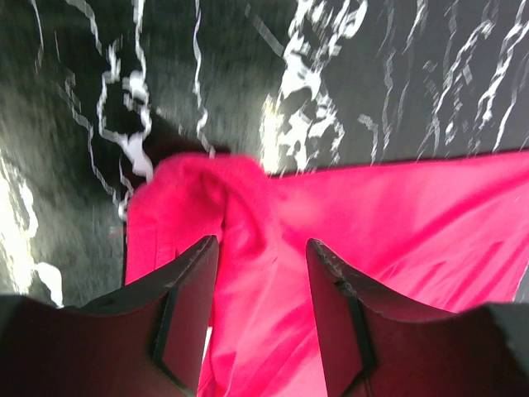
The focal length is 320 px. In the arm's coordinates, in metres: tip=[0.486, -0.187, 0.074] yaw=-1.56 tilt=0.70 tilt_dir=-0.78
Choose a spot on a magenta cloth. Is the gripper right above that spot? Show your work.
Magenta cloth: at (436, 229)
Spot straight below the gripper: (237, 222)
Error right in the image ~ 0.226 m
Error up in the image ~ -0.071 m
Image right, in the arm's axes = (cos(yaw), sin(yaw)) = (cos(-1.56), sin(-1.56)) = (0.011, -1.000)
Image up, in the arm's axes = (-sin(yaw), cos(yaw)) = (1.000, 0.011)
Move = error right * image right + error up * image up = 0.226 * (0.011, -1.000) + (-0.071) * (1.000, 0.011) = (-0.069, -0.227) m
Goal = tip + move = (0.486, -0.187) + (-0.069, -0.227) = (0.417, -0.414) m
Length of the move = sqrt((-0.069)**2 + (-0.227)**2) = 0.237 m
Lined up (within 0.02 m)? 0.237 >= 0.02, so no
